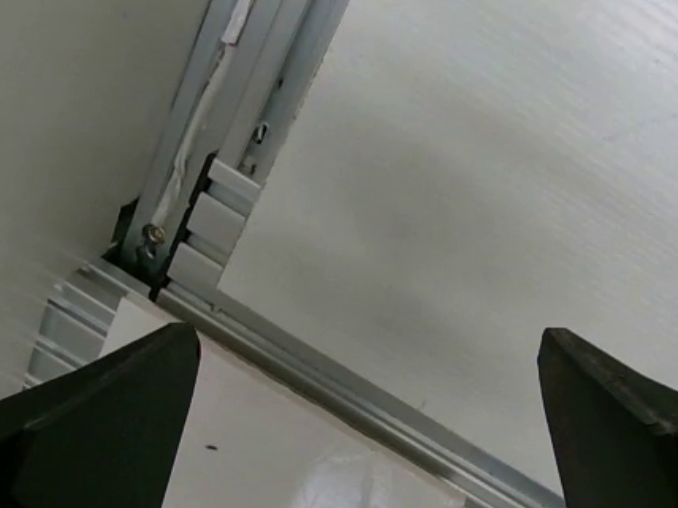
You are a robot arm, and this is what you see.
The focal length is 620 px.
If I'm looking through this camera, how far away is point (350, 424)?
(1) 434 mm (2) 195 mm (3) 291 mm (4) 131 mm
3
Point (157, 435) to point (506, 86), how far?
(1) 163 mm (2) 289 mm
1
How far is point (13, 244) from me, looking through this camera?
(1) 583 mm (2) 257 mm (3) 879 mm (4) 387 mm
2
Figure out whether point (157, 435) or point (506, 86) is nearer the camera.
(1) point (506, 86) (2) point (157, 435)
2
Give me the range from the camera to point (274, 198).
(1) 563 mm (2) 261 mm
2
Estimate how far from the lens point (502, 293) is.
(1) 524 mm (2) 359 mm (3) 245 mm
3
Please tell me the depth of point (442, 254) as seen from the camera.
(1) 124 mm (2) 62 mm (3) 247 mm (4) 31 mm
3
